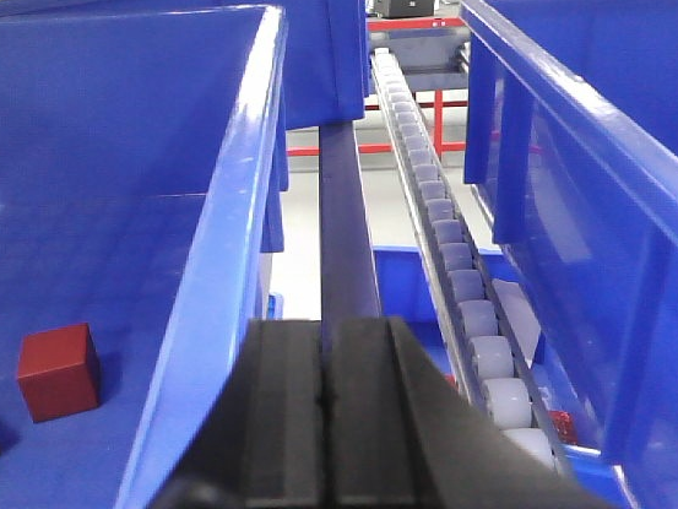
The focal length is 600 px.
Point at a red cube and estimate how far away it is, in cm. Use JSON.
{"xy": [59, 362], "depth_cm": 32.1}
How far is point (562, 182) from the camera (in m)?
0.350
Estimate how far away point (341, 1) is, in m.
0.607
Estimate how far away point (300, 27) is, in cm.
61.3
